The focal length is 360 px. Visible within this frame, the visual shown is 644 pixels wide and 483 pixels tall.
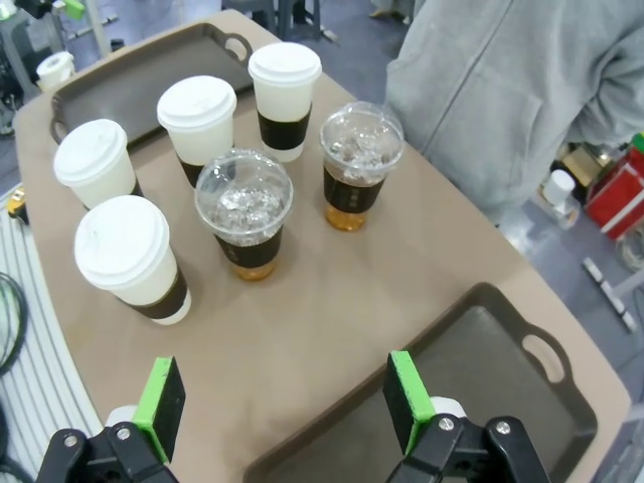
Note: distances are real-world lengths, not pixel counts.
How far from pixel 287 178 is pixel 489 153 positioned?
14.05 inches

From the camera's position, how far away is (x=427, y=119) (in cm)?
56.9

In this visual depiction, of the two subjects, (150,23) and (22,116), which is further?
(150,23)

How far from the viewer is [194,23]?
28.33 inches

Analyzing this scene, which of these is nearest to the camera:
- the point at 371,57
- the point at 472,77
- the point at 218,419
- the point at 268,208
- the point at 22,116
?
the point at 268,208

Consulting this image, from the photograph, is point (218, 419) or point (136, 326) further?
point (136, 326)

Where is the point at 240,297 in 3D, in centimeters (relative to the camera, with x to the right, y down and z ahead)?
(-9.8, 5.7, 43.2)

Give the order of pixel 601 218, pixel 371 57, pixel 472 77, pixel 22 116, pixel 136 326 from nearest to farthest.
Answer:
pixel 136 326, pixel 472 77, pixel 22 116, pixel 601 218, pixel 371 57

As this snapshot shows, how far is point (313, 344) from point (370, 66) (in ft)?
6.903

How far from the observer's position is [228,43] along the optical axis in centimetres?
67.1

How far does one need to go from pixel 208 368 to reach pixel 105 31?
3176 mm

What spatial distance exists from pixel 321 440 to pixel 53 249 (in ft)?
1.479

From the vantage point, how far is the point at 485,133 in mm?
500

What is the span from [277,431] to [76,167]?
0.325m

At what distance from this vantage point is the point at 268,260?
0.395 meters

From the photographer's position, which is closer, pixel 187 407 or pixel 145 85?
pixel 187 407

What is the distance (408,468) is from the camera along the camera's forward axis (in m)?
0.069

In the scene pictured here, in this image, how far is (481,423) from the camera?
0.376 m

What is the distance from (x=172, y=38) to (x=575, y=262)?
1.928 metres

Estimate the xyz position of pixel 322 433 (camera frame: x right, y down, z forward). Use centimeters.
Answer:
(0.0, 19.8, 36.2)

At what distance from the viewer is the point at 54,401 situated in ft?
1.504

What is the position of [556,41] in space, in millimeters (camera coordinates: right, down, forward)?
(301, -268, 343)

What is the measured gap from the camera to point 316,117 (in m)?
0.587
